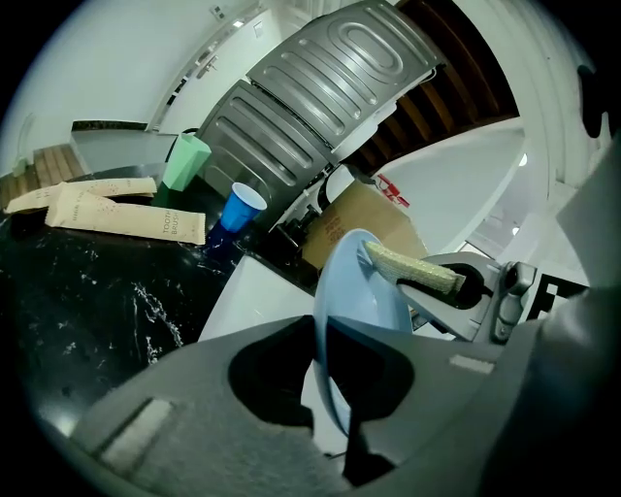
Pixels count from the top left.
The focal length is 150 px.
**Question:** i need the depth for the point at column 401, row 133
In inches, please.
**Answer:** 50.1 in from the camera.

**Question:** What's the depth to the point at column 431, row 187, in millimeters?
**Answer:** I'd say 1017 mm.

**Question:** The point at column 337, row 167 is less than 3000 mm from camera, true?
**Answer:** Yes.

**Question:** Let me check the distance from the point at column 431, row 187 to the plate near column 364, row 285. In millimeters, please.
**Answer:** The distance is about 1394 mm.

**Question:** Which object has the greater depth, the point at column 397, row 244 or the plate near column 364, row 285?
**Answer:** I'd go with the point at column 397, row 244.

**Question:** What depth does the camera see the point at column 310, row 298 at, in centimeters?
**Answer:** 34.5 cm, roughly.

